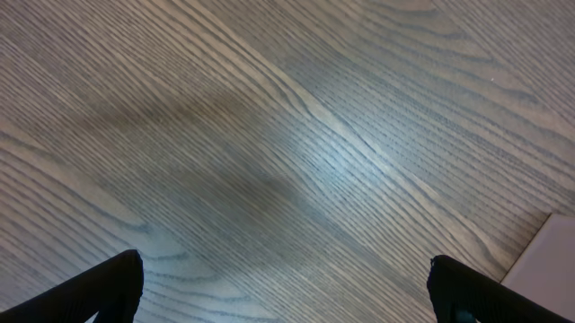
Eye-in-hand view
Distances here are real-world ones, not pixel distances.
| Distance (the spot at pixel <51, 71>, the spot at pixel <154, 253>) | 15.9 centimetres |
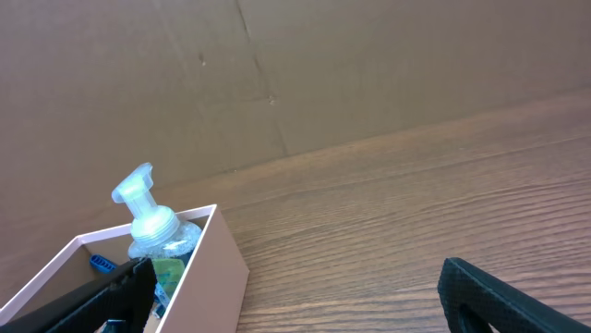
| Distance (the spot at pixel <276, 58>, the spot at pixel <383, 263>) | 40.3 centimetres |
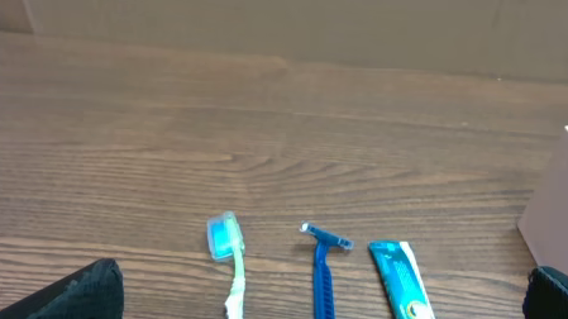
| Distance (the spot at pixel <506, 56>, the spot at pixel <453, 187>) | 30.7 centimetres |
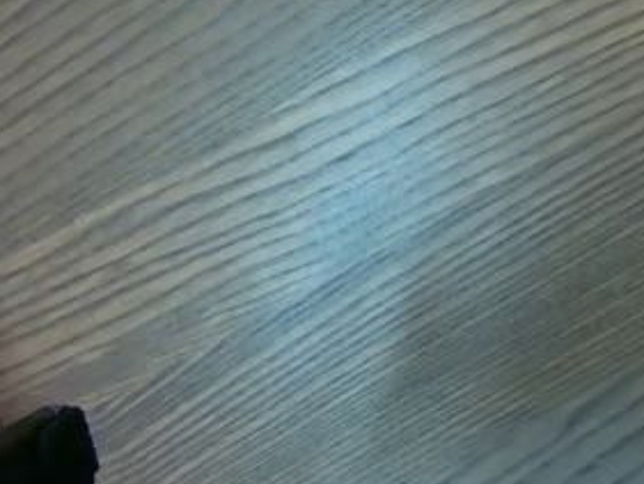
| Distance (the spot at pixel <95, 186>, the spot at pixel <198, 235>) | 4.9 centimetres |
